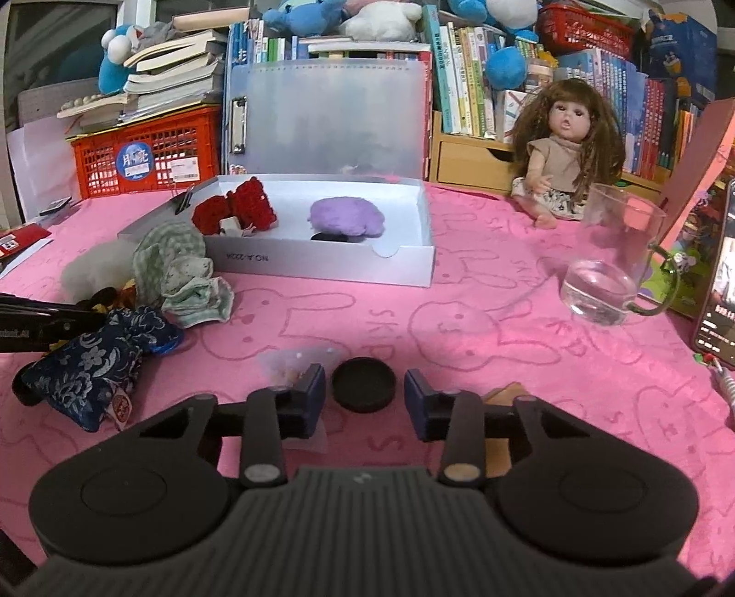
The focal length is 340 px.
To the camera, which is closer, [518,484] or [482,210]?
[518,484]

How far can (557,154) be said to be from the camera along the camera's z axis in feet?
1.383

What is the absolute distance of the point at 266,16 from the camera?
443 mm

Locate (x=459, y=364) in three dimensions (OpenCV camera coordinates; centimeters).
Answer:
(5.7, 4.3, 19.6)

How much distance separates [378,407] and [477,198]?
41.8cm

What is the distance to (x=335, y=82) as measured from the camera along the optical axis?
47.1 centimetres

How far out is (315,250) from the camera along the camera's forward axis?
0.257 metres

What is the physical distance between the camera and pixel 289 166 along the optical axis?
530 millimetres

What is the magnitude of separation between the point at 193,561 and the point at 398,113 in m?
0.562

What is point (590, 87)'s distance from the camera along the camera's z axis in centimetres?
36.3

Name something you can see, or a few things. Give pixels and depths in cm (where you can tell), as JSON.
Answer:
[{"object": "phone", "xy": [717, 285]}, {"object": "glass mug", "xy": [611, 271]}, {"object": "black round cap", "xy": [364, 384], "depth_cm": 17.2}, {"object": "doll", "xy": [565, 147], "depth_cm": 41.6}]

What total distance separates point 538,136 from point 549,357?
402 millimetres

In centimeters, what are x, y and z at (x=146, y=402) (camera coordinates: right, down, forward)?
(-12.2, 6.2, 15.7)

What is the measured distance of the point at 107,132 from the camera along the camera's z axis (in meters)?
0.478

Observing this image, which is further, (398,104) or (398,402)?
(398,104)

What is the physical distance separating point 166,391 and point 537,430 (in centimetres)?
18.4

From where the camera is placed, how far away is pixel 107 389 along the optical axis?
127 mm

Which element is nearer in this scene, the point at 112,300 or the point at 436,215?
the point at 112,300
